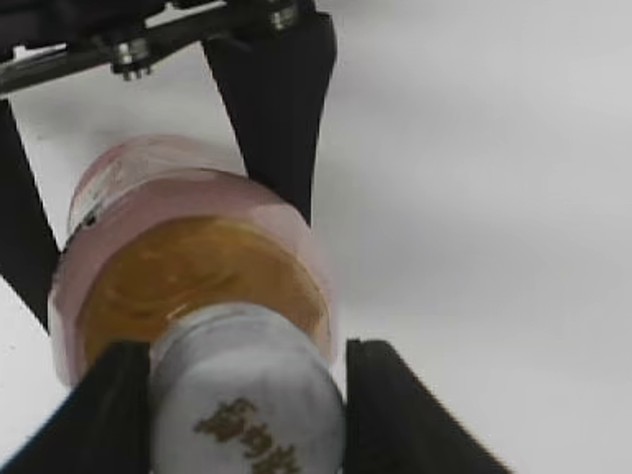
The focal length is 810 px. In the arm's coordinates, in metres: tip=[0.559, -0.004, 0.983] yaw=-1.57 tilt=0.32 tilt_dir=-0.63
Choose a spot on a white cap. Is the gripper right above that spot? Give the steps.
White cap: at (247, 436)
Where the gripper would land: (249, 402)
Offset right in the picture ~ -0.003 m
Offset up in the picture ~ 0.000 m
Picture right, in the arm's axes = (cos(yaw), sin(yaw)) = (cos(-1.57), sin(-1.57)) = (0.001, -1.000)
Picture up, in the arm's axes = (-sin(yaw), cos(yaw)) = (1.000, 0.001)
Move = offset right * picture right + offset up * picture up = -0.003 * (0.001, -1.000) + 0.000 * (1.000, 0.001) = (0.000, 0.003) m
New position = tip + move = (0.559, -0.004) + (0.000, 0.003) = (0.559, -0.001) m
Distance to move = sqrt(0.000**2 + 0.003**2) = 0.003 m
Lined up (within 0.02 m)? 0.003 < 0.02, so yes
